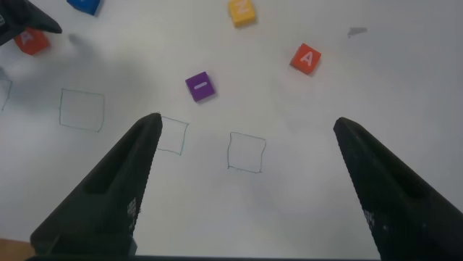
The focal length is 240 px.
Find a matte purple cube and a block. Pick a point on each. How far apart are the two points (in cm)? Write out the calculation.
Matte purple cube: pixel (201, 90), depth: about 30.6 cm
Block: pixel (304, 61), depth: about 31.3 cm
Difference in the image plane: about 14.3 cm
Depth difference = 31.3 - 30.6 = 0.7 cm
Straight-line distance = sqrt(difference in the image plane^2 + depth difference^2) = sqrt(14.3^2 + 0.7^2) = 14.3 cm
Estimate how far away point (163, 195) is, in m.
0.317
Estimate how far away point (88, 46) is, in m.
0.314
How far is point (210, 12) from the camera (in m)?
0.323
